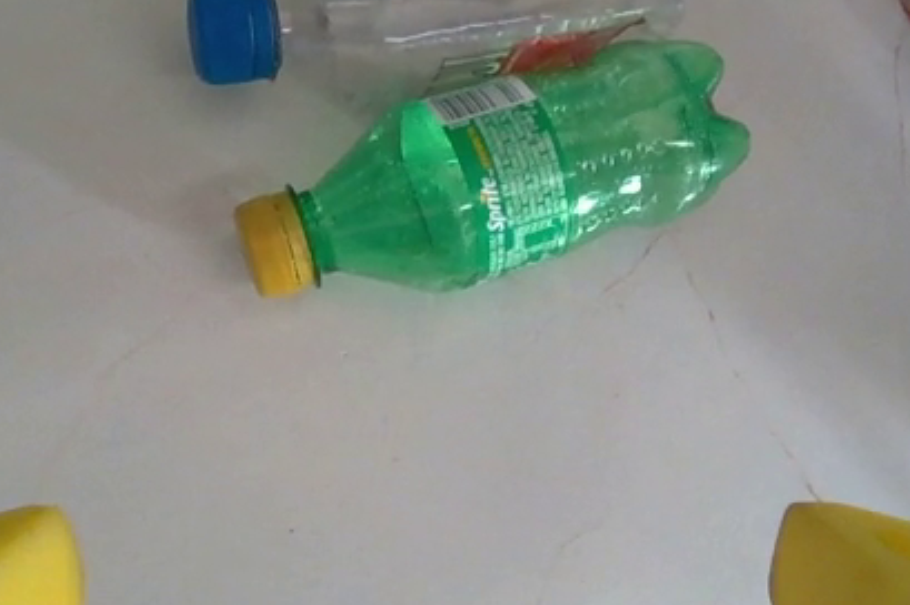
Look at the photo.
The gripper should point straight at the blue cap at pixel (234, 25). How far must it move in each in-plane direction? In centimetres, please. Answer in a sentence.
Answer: Shift 5.4 cm left and 1.4 cm up.
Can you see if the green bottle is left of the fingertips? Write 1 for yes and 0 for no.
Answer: 0
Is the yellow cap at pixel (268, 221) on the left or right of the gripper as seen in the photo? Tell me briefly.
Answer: Left.
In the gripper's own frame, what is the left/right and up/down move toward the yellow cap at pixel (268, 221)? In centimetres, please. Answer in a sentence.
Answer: It's 4.3 cm left and 3.5 cm down.
